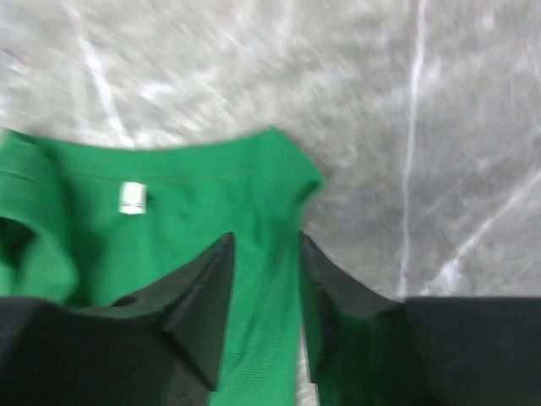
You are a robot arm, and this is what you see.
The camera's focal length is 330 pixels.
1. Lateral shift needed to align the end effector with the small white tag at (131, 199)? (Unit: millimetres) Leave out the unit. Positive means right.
-81
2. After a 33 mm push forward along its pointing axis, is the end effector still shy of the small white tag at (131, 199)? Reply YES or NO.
YES
